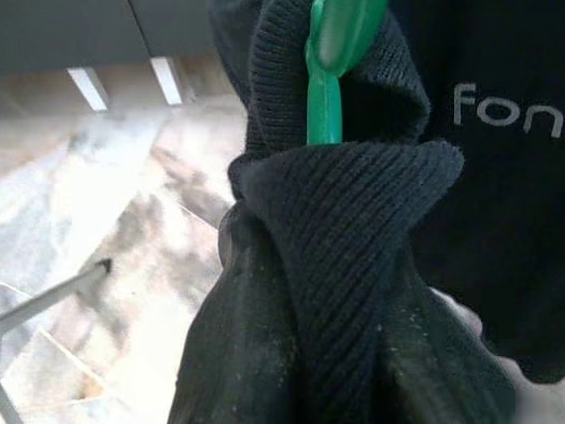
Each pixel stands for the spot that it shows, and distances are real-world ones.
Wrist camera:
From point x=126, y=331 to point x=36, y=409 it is 184mm.
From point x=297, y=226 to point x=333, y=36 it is 32mm.
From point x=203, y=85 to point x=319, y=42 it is 1018mm.
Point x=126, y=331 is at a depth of 748mm.
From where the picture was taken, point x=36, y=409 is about 704mm away.
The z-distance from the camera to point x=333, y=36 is 69mm.
